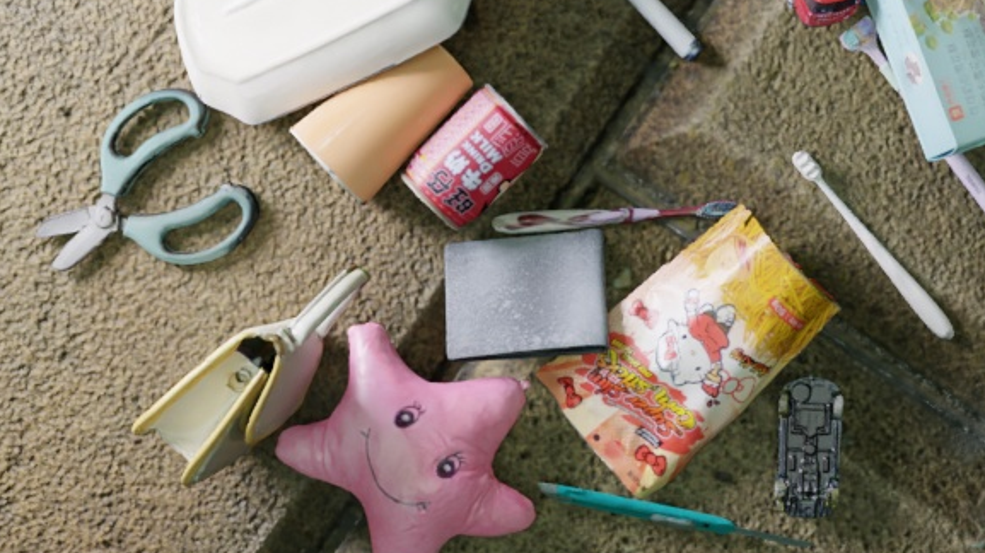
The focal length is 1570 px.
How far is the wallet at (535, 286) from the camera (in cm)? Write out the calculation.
Endpoints: (444, 295), (606, 295)
Physical size ≈ 11.9 cm
Apparent size = 606 - 444 = 162 px
Distance = focal length · physical size / apparent size = 1570 · 11.9 / 162 = 115.3 cm
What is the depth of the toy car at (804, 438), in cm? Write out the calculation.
Endpoints: (813, 377), (804, 517)
Physical size ≈ 10.4 cm
Apparent size = √((813 - 804)² + (517 - 377)²) = 140 px
Distance = focal length · physical size / apparent size = 1570 · 10.4 / 140 = 116.6 cm
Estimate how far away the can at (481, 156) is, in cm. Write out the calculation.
Endpoints: (423, 203), (517, 113)
Physical size ≈ 9.6 cm
Apparent size = √((517 - 423)² + (203 - 113)²) = 130 px
Distance = focal length · physical size / apparent size = 1570 · 9.6 / 130 = 115.9 cm
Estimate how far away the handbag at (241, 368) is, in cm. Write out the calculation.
Endpoints: (168, 446), (368, 274)
Physical size ≈ 18.5 cm
Apparent size = √((368 - 168)² + (446 - 274)²) = 264 px
Distance = focal length · physical size / apparent size = 1570 · 18.5 / 264 = 110.0 cm
